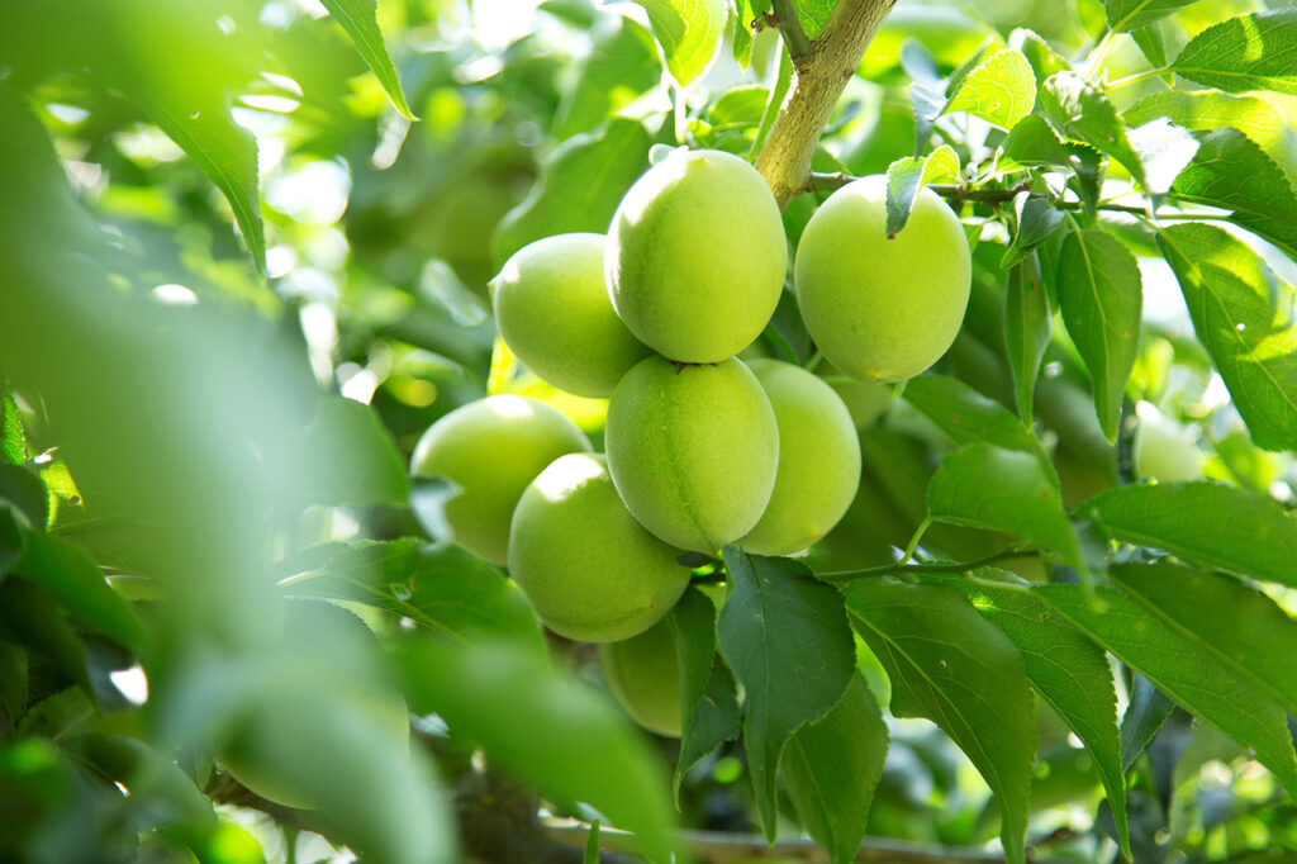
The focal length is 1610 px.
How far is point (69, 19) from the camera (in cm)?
24.8
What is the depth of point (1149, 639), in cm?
35.9
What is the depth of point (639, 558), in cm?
38.3
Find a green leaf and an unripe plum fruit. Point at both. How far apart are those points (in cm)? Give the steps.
Green leaf: pixel (780, 658), depth ≈ 33.9 cm
Unripe plum fruit: pixel (697, 257), depth ≈ 34.3 cm
Difference across the image ≈ 8.7 cm
Depth difference = 34.3 - 33.9 = 0.4 cm
Total distance = √(difference across the image² + depth difference²) = √(8.7² + 0.4²) = 8.7 cm
